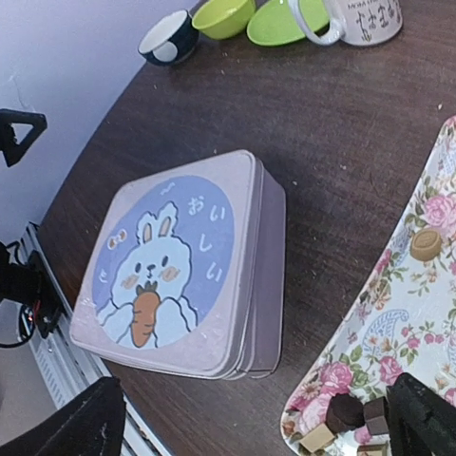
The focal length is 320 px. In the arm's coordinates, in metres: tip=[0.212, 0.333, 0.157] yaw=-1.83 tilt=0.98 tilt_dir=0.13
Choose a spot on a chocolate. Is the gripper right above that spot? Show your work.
Chocolate: pixel (345, 408)
Going straight down, the gripper lands at: (354, 379)
Gap right in the image: about -0.004 m
Gap up in the image: about -0.020 m
Image right, in the arm's axes = (cos(yaw), sin(yaw)) = (cos(-1.83), sin(-1.83)) = (-0.256, -0.967)
Image up, in the arm's axes = (-sin(yaw), cos(yaw)) = (0.967, -0.256)
Move = gap right * image right + gap up * image up = -0.004 * (-0.256, -0.967) + (-0.020) * (0.967, -0.256) = (-0.018, 0.009) m
New position = tip + move = (0.212, 0.333) + (-0.018, 0.009) = (0.194, 0.342) m
Distance to move = sqrt((-0.018)^2 + 0.009^2) = 0.02012 m
Lined up (within 0.02 m)? 0.02012 >= 0.02, so no
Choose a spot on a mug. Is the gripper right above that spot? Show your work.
Mug: pixel (362, 23)
Going straight down, the gripper lands at: (354, 379)
Gap right in the image: about 0.080 m
Gap up in the image: about 0.333 m
Image right, in the arm's axes = (cos(yaw), sin(yaw)) = (cos(-1.83), sin(-1.83)) = (-0.256, -0.967)
Image up, in the arm's axes = (-sin(yaw), cos(yaw)) = (0.967, -0.256)
Move = gap right * image right + gap up * image up = 0.080 * (-0.256, -0.967) + 0.333 * (0.967, -0.256) = (0.302, -0.163) m
New position = tip + move = (0.212, 0.333) + (0.302, -0.163) = (0.514, 0.170) m
Distance to move = sqrt(0.302^2 + (-0.163)^2) = 0.343 m
Lined up (within 0.02 m)? 0.343 >= 0.02, so no
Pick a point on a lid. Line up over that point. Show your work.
Lid: pixel (163, 299)
Going straight down, the gripper lands at: (354, 379)
Gap right in the image: about -0.128 m
Gap up in the image: about 0.064 m
Image right, in the arm's axes = (cos(yaw), sin(yaw)) = (cos(-1.83), sin(-1.83)) = (-0.256, -0.967)
Image up, in the arm's axes = (-sin(yaw), cos(yaw)) = (0.967, -0.256)
Move = gap right * image right + gap up * image up = -0.128 * (-0.256, -0.967) + 0.064 * (0.967, -0.256) = (0.095, 0.107) m
New position = tip + move = (0.212, 0.333) + (0.095, 0.107) = (0.307, 0.440) m
Distance to move = sqrt(0.095^2 + 0.107^2) = 0.143 m
Already lined up (within 0.02 m)? 0.143 >= 0.02, so no
